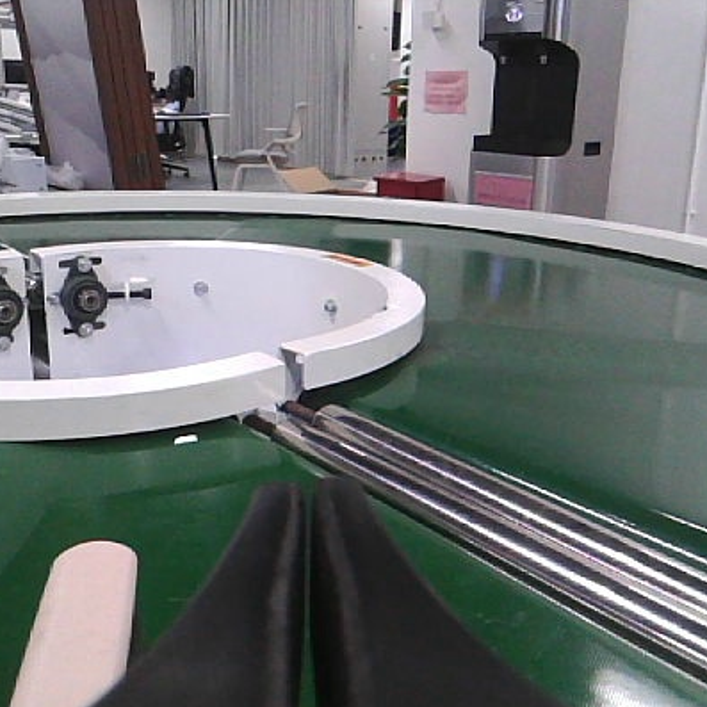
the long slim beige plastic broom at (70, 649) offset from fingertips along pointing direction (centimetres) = 16.0
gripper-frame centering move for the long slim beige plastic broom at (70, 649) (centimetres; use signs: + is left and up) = (8.3, -15.8)
